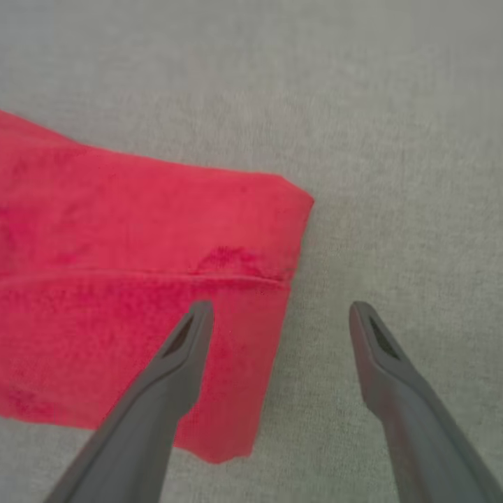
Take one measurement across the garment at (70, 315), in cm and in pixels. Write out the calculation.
Physical size: about 13.4 cm
Edges: (53, 423), (98, 148)
Size in pixels = sqrt((98 - 53)^2 + (423 - 148)^2) = 279 px
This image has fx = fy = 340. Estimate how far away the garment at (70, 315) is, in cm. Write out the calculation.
Distance = focal length * physical size / size in pixels = 340 * 13.4 / 279 = 16.3 cm
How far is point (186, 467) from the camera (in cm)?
16.3
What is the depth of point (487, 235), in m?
0.19
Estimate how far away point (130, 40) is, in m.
0.24
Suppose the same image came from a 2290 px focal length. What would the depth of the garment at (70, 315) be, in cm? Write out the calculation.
Distance = focal length * physical size / size in pixels = 2290 * 13.4 / 279 = 110.0 cm
